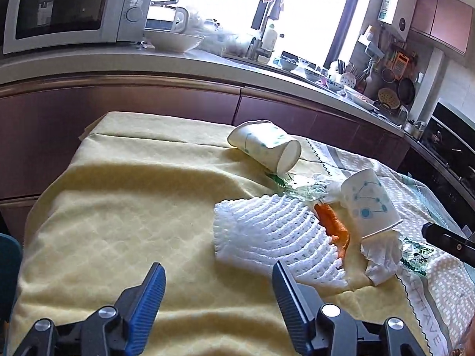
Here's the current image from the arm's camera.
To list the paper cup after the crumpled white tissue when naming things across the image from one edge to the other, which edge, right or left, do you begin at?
right
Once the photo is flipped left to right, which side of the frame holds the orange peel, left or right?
left
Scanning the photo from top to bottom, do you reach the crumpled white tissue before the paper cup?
no
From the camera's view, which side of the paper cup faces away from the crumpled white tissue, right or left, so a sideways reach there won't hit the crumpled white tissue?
left
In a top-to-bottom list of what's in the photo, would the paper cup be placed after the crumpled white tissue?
no
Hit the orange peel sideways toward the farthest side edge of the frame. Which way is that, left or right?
left
